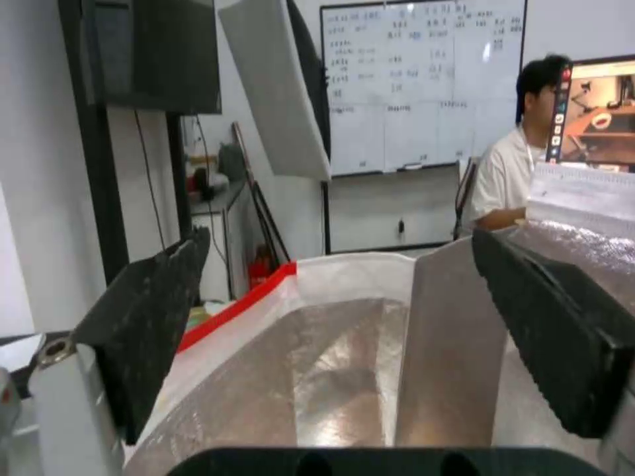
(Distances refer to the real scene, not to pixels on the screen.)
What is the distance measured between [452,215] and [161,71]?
268.4cm

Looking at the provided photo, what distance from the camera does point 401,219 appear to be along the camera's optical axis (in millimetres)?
2918

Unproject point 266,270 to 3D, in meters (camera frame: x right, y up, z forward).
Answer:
(-0.457, -0.205, 2.749)

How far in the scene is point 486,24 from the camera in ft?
8.29

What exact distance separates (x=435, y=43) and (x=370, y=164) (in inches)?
34.42

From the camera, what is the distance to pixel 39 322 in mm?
626

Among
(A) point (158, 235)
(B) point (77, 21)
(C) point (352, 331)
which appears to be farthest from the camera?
(A) point (158, 235)

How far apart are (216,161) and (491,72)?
7.528 feet

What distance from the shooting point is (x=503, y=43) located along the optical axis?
8.423ft

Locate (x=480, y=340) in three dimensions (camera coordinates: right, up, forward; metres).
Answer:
(0.132, -0.063, 0.265)

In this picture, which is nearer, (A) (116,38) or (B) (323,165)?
(A) (116,38)

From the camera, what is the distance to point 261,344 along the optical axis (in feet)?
0.78

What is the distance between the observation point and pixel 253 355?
0.23 m

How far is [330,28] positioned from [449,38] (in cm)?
94.4

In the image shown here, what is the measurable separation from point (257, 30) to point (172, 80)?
640 millimetres

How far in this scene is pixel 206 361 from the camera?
20.2cm

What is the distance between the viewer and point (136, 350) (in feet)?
0.26

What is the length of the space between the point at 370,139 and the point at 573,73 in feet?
5.30

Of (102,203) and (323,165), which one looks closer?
(102,203)

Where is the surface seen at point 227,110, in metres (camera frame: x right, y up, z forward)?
(-0.780, 0.803, 2.702)

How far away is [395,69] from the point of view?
2539 millimetres

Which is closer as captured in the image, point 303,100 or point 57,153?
point 57,153

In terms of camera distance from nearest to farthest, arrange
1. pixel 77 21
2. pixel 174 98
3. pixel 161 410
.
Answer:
pixel 161 410
pixel 77 21
pixel 174 98
